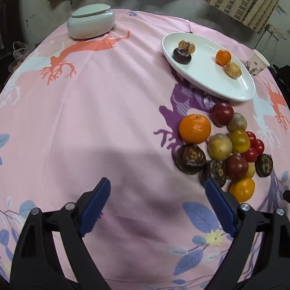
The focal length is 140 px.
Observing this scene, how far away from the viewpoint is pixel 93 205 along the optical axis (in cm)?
8.3

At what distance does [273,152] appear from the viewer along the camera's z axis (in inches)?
8.63

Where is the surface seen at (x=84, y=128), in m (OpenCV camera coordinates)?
(-0.086, -0.022, 0.181)

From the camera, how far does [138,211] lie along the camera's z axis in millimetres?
155

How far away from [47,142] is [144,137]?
0.478 feet

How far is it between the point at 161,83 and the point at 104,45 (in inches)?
6.97

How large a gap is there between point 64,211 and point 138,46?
1.106ft

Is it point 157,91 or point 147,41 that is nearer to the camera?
point 157,91

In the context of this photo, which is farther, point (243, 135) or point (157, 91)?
point (157, 91)

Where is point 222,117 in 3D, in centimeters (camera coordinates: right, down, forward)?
(12.4, -4.4, 19.3)

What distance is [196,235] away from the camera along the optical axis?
151 millimetres

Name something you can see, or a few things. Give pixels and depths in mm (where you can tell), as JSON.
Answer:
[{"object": "white oval plate", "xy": [202, 74], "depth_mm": 255}, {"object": "white lidded jar", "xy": [90, 21]}]

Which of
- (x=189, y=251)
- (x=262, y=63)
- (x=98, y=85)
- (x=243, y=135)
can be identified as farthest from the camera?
(x=262, y=63)

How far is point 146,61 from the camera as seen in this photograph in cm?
24.4

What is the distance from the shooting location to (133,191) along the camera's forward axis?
0.536 ft

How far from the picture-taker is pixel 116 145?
181 millimetres

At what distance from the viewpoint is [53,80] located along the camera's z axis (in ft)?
0.66

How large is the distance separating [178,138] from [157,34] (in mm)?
319
